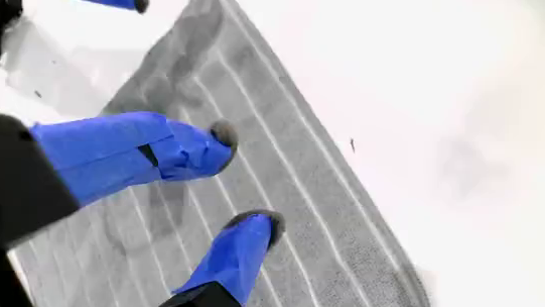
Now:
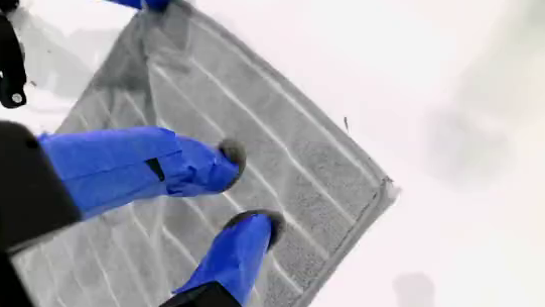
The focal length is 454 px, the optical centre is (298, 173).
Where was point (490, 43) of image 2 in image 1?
[497, 67]
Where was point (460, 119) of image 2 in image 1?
[468, 143]
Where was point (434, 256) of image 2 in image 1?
[443, 279]
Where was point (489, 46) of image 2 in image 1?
[496, 70]
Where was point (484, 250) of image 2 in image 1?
[493, 275]
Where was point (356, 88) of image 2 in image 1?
[363, 109]
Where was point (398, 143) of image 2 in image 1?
[406, 165]
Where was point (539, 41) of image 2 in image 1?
out of view
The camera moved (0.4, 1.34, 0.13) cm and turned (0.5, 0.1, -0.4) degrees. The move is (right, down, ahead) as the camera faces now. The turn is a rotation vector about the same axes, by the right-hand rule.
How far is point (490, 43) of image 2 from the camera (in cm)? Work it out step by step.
In image 1: (497, 67)
Lens distortion: small
With the camera's turn undone = (497, 67) rotated by (-0.5, -0.1, 0.4) degrees = (496, 73)
Disparity in y = 73 - 43 = 30 px
Pixels from centre = 73 - 173 = -100 px
Depth = (focal length · move down - pixels from centre · move ahead) / disparity = (454 · 1.34 - (-100) · 0.13) / 30 = (608.36 - (-13)) / 30 = 621.36 / 30 = 20.7 cm
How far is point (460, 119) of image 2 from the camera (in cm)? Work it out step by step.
In image 1: (468, 143)
Lens distortion: small
With the camera's turn undone = (468, 143) rotated by (-0.5, -0.1, 0.4) degrees = (467, 148)
Disparity in y = 148 - 119 = 29 px
Pixels from centre = 148 - 173 = -25 px
Depth = (focal length · move down - pixels from centre · move ahead) / disparity = (454 · 1.34 - (-25) · 0.13) / 29 = (608.36 - (-3.25)) / 29 = 611.61 / 29 = 21.1 cm
